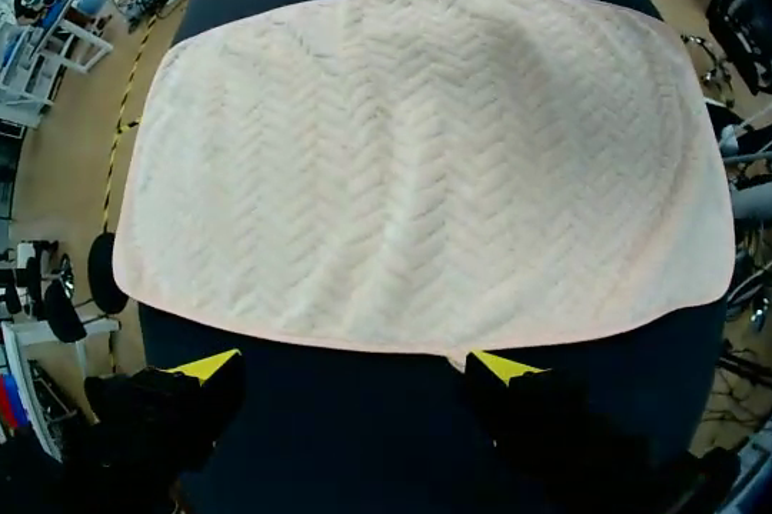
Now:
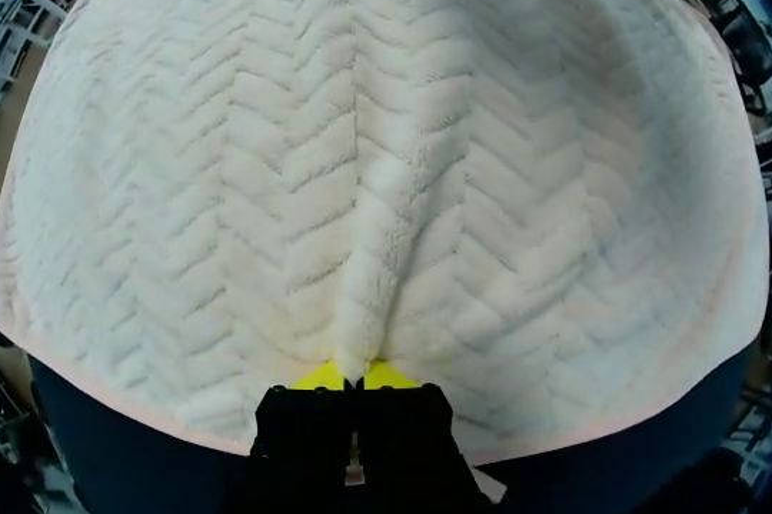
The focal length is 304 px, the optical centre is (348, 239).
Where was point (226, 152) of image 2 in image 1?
[314, 181]
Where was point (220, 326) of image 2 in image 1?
[311, 268]
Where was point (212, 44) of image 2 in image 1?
[298, 119]
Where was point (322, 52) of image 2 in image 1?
[360, 128]
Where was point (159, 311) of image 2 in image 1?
[275, 264]
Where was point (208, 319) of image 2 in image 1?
[304, 265]
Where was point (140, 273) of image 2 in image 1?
[264, 244]
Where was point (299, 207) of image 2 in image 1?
[352, 209]
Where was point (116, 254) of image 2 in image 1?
[246, 234]
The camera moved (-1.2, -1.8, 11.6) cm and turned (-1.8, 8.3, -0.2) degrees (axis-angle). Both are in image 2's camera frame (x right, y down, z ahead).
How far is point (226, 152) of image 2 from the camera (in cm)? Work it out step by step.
In image 1: (314, 181)
Lens distortion: too large to triangulate
Estimated depth: about 10.5 cm
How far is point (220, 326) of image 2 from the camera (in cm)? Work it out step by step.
In image 1: (311, 268)
Lens distortion: too large to triangulate
Estimated depth: about 10.4 cm
